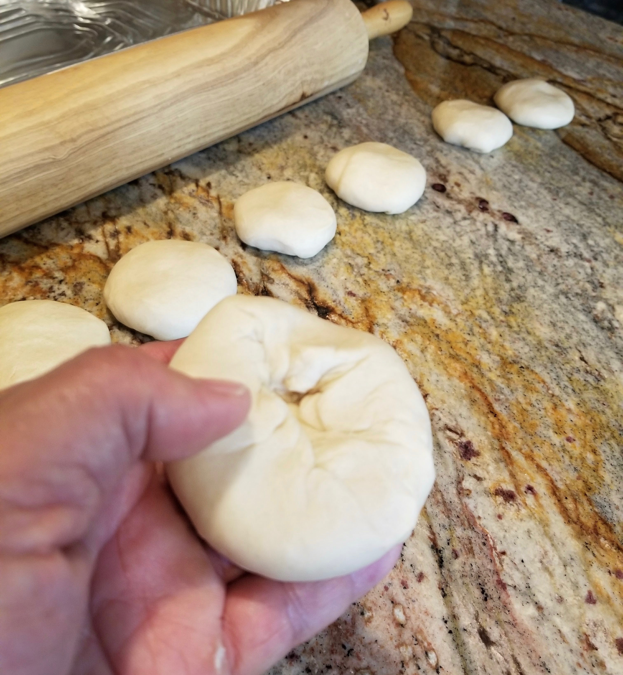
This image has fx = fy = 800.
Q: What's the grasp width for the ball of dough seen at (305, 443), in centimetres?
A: 8.2 cm
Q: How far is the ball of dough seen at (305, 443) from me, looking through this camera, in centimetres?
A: 23.3 cm
